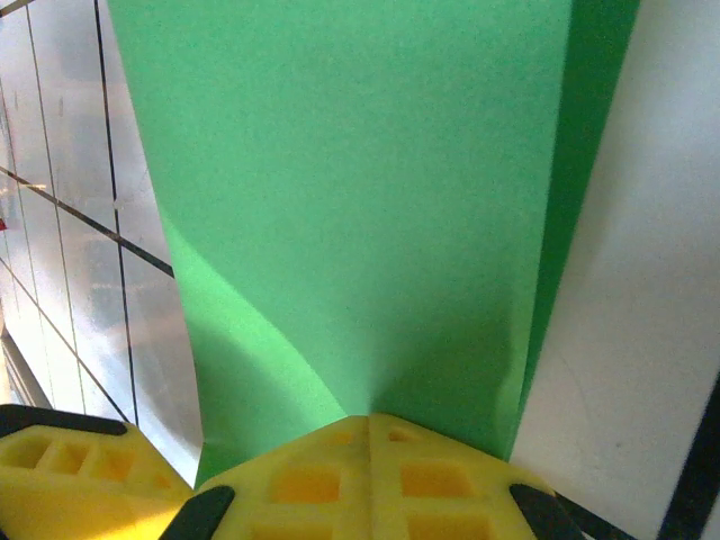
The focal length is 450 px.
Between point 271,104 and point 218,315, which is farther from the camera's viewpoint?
point 218,315

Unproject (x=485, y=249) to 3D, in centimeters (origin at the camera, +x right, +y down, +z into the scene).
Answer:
(1.9, -0.4, 6.6)

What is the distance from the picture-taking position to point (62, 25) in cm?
18.9

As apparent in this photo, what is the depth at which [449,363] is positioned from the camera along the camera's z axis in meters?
0.076

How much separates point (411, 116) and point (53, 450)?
13.7 cm

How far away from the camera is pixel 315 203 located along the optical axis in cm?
8.7

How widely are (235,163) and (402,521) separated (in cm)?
7.9

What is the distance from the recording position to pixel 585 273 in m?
0.059

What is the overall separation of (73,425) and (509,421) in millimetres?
133

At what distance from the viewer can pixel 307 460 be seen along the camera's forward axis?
7.1 centimetres

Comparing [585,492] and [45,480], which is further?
[45,480]

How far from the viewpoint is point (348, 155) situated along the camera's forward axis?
0.078 meters

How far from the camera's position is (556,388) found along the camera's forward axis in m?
0.065

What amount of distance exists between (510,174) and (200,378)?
122 millimetres

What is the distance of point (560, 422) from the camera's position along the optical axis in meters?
0.066

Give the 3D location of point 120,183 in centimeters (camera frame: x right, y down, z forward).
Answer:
(-9.5, -3.6, 17.5)

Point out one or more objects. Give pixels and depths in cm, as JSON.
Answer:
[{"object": "green paper", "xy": [360, 190], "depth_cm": 7.9}]

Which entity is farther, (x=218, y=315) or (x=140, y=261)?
(x=140, y=261)
